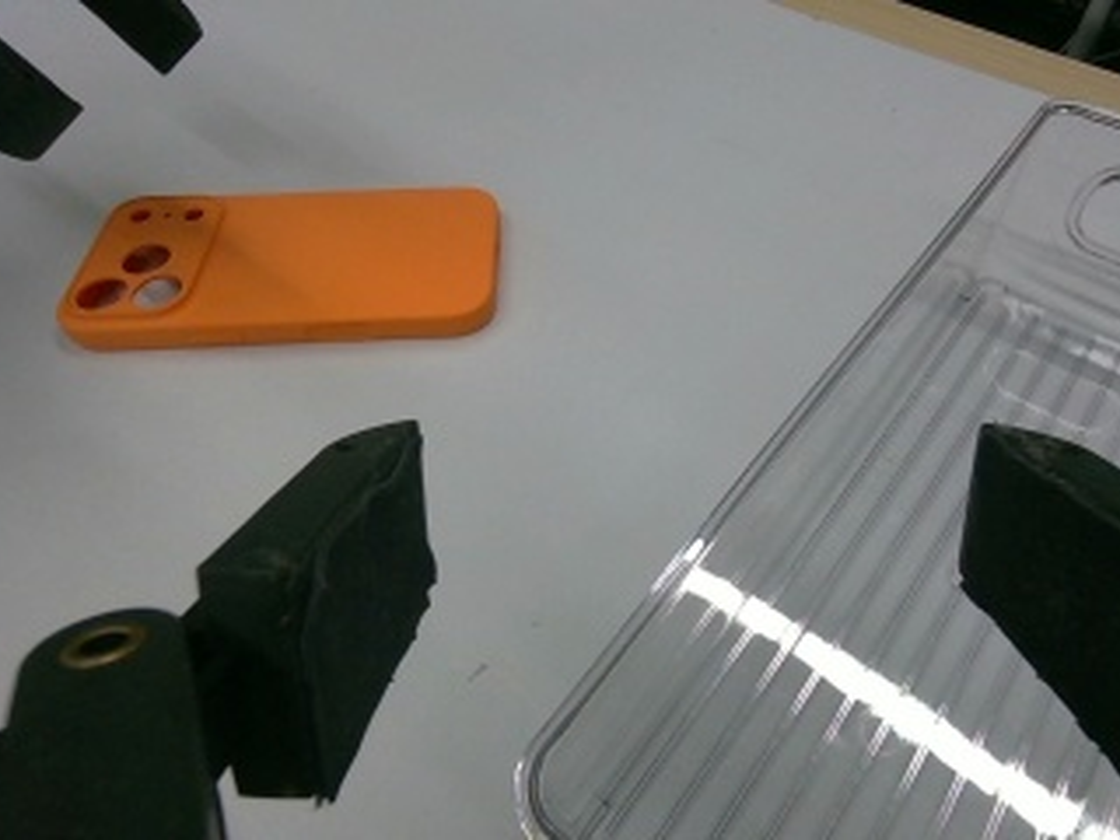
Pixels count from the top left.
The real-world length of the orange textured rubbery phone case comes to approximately 14.8 centimetres.
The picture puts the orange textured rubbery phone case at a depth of 27.7 centimetres.
